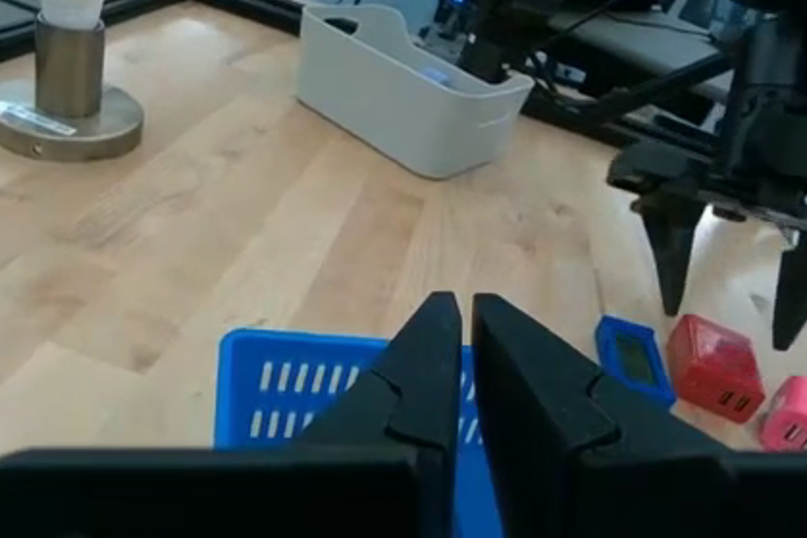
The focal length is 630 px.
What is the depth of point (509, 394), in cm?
8.1
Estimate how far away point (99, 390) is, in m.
0.27
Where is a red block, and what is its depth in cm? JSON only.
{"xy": [711, 359], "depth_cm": 37.2}
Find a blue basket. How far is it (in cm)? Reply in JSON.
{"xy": [287, 371], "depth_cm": 25.0}
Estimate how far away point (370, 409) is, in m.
0.07
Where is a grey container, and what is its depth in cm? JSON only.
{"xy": [432, 118], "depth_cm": 50.3}
